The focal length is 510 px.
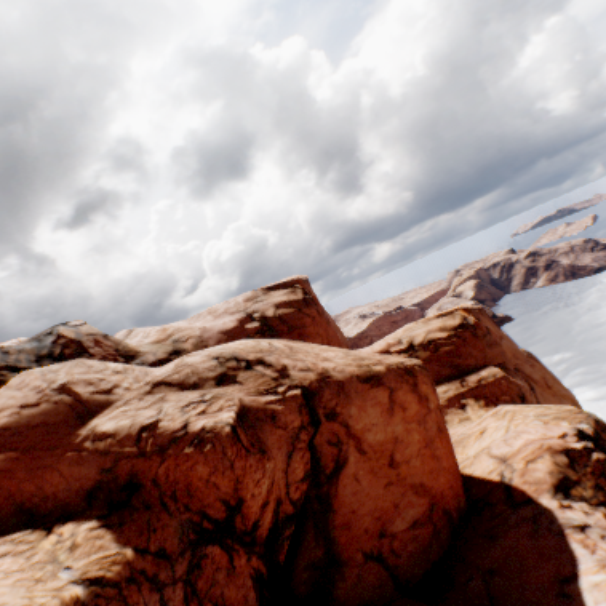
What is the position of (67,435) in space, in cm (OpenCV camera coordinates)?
(-909, 514, 1912)

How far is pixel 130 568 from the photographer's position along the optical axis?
15311 mm

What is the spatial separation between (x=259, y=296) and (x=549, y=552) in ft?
66.9

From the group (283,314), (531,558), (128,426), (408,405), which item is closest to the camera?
(128,426)

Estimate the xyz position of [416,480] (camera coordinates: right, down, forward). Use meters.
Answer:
(4.98, 8.02, 23.65)

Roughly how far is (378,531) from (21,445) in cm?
1481

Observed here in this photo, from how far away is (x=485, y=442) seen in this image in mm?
28826

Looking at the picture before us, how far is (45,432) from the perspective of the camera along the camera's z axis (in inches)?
754

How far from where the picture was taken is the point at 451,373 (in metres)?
42.8

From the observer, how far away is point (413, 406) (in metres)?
25.2

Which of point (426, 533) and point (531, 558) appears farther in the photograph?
point (426, 533)

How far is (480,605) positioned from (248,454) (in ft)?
36.3

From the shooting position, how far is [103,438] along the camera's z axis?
18.8 m

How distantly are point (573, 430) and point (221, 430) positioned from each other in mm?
17949

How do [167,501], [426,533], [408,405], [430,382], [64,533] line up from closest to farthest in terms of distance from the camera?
1. [64,533]
2. [167,501]
3. [426,533]
4. [408,405]
5. [430,382]

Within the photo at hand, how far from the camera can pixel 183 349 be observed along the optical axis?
27.1 metres

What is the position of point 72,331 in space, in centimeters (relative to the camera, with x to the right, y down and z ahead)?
(-1212, 157, 2593)

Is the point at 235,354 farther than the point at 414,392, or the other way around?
the point at 414,392

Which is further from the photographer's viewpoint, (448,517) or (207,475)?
(448,517)

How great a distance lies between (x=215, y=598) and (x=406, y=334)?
33.6 meters

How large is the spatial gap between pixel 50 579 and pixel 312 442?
11.0 meters

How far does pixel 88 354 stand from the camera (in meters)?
24.4

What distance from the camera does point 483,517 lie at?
2451 centimetres
